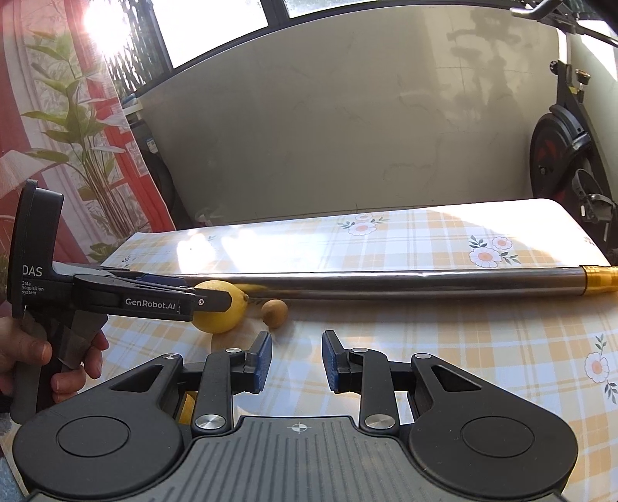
Question: Suppose the image is cut in two down the middle and only the right piece is saved. Is the plump yellow lemon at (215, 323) in the saved piece?
Answer: no

Question: Imagine wiping the image blank with a sideways stroke beginning at the right border. Does the plump yellow lemon vanish ahead of the centre point?
Answer: no

